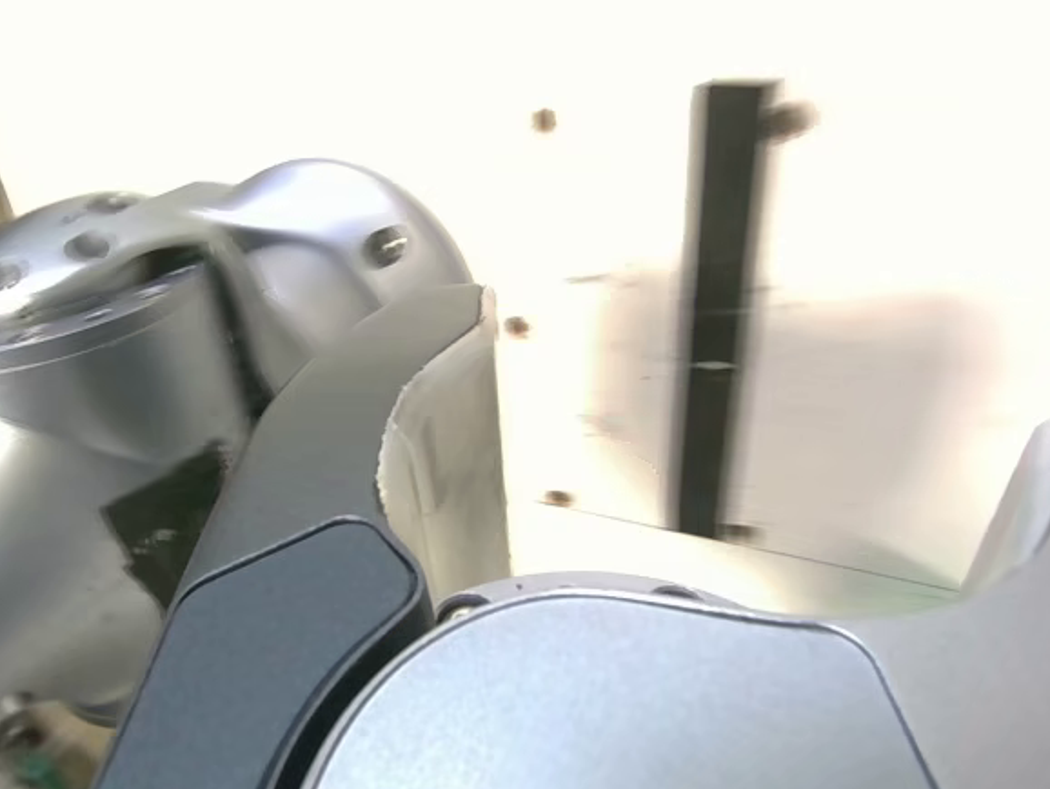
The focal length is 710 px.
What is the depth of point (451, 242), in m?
0.225
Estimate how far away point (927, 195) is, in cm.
17.2
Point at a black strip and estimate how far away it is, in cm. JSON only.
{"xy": [725, 111], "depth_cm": 18.0}
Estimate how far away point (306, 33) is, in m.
0.212
